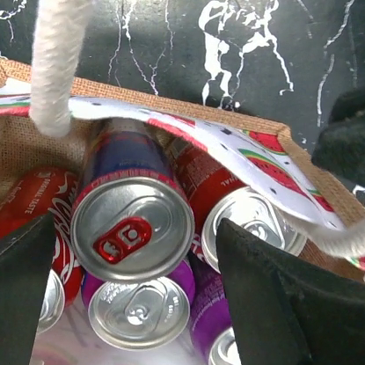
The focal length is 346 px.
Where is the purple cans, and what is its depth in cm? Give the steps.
Location: (140, 311)
Edges: (88, 315), (189, 302)
Span in pixels = sqrt((189 - 88)**2 + (315 - 302)**2) = 102 px
Real span ~ 5.3 cm
Distance from the camera = focal length * real span / span in pixels = 346 * 5.3 / 102 = 18.0 cm
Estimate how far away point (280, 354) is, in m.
0.081
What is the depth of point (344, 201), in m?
0.176
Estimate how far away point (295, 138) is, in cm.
27.5
